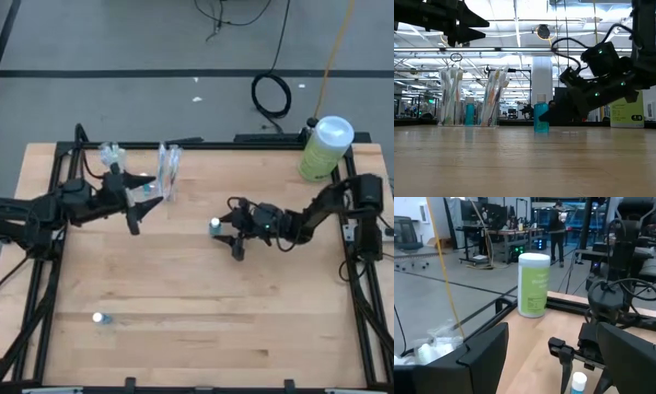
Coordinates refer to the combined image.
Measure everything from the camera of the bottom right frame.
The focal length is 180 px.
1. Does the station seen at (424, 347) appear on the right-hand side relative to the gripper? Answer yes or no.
no
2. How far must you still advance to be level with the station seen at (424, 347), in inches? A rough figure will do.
about 3 in
